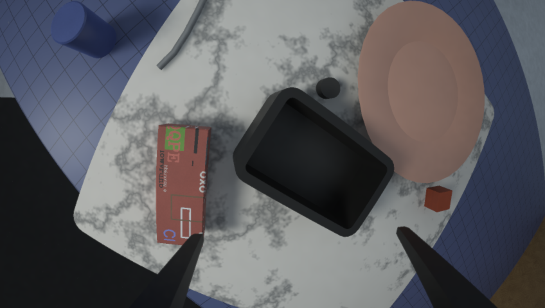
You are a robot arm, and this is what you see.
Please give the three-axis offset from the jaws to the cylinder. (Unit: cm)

Left 13.6 cm, up 9.7 cm, forward 6.1 cm

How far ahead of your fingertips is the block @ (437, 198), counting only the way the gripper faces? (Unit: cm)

About 12.8 cm

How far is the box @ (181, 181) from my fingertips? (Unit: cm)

About 10.7 cm

